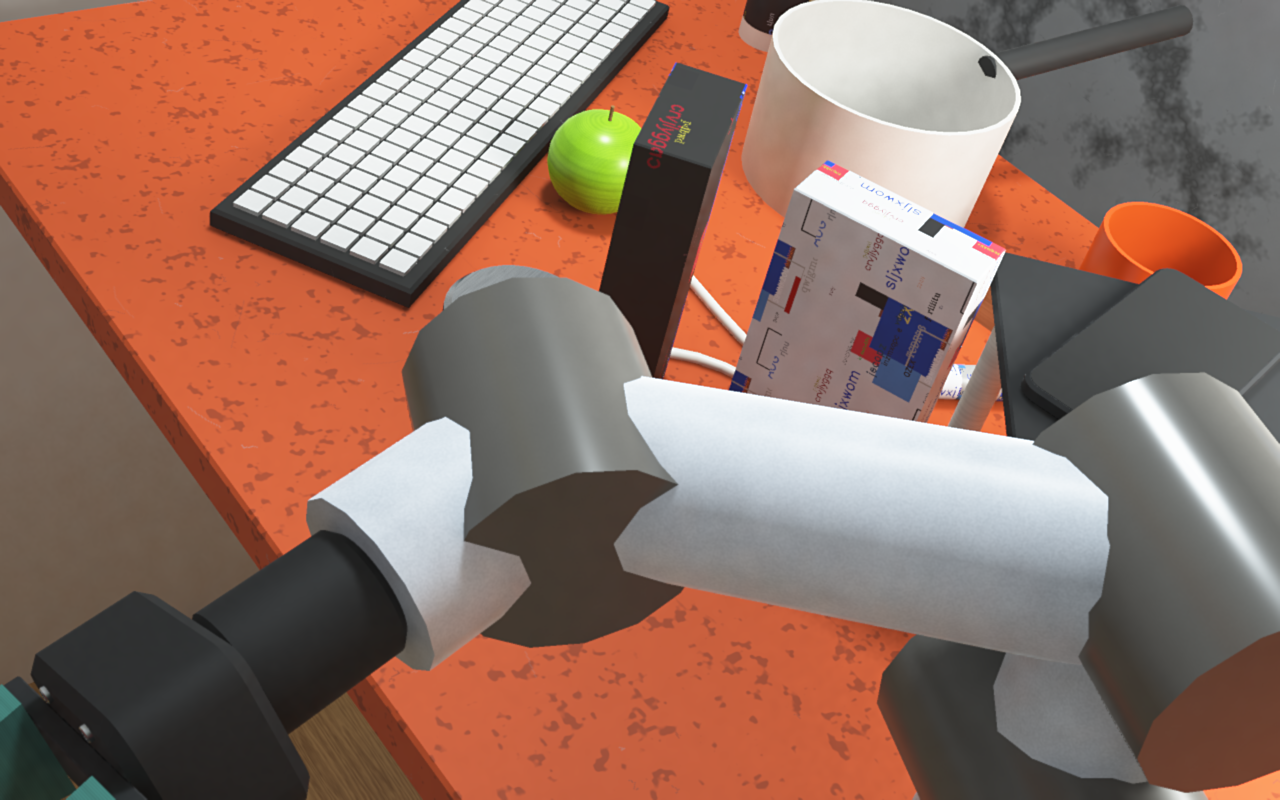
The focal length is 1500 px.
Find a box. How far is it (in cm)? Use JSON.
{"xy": [863, 301], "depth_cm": 69.7}
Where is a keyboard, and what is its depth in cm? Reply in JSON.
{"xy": [435, 140], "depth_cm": 95.8}
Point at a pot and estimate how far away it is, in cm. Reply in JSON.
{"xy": [904, 91], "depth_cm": 109.1}
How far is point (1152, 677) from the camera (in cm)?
37.8
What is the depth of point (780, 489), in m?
0.420
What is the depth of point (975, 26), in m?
1.461
